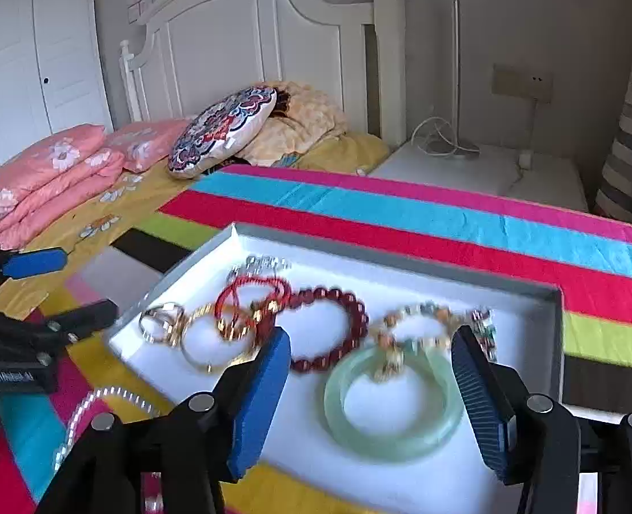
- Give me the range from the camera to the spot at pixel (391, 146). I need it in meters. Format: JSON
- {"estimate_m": 1.045}
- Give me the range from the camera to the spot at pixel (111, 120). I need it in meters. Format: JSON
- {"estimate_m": 1.976}
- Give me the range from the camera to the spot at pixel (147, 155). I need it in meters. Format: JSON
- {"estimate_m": 1.203}
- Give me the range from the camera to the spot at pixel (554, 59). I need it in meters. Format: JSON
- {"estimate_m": 0.675}
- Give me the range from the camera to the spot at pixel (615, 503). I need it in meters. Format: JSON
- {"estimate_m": 0.038}
